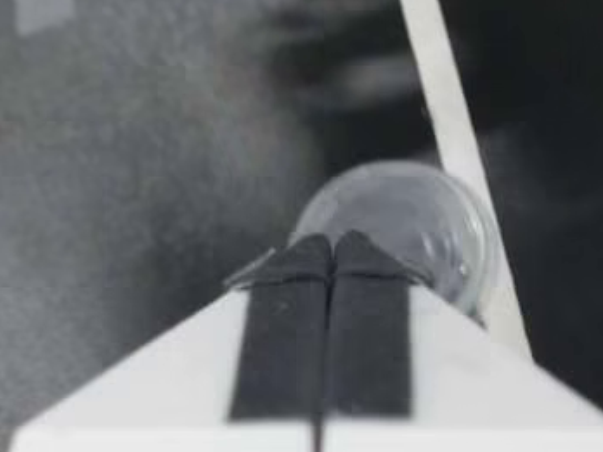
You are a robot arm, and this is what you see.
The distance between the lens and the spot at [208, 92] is 308 mm.
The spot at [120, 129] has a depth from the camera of 313 mm.
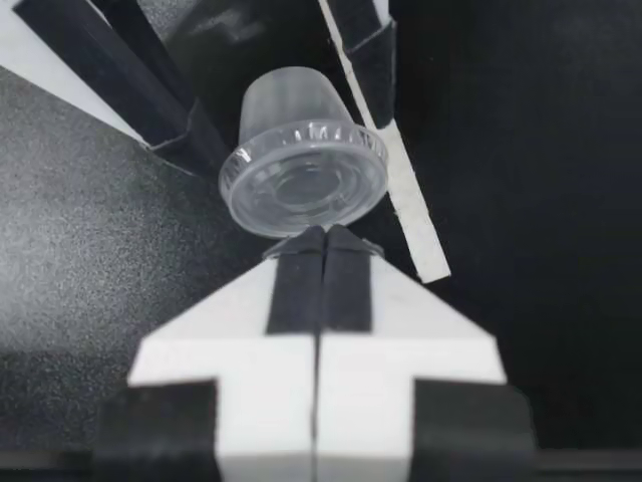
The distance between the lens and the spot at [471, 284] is 180 mm.
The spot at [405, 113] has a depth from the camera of 191 mm.
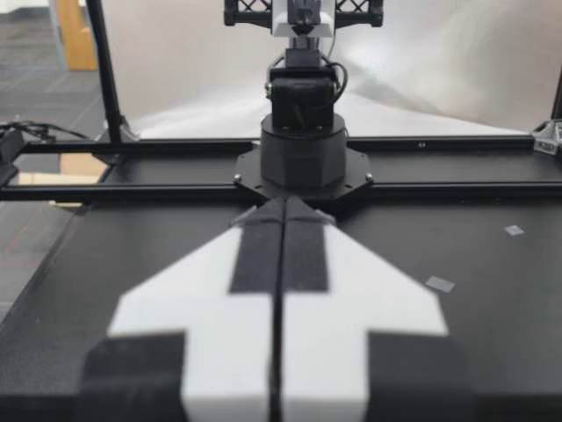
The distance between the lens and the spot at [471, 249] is 710 mm.
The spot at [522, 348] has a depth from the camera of 549 mm.
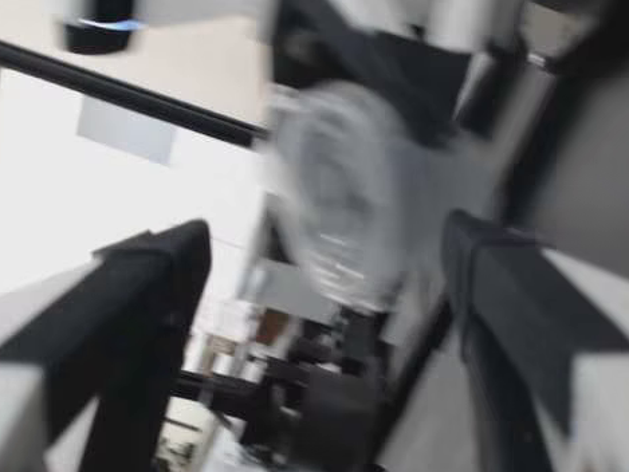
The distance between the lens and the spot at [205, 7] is 287 mm.
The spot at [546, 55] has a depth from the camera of 638 mm.
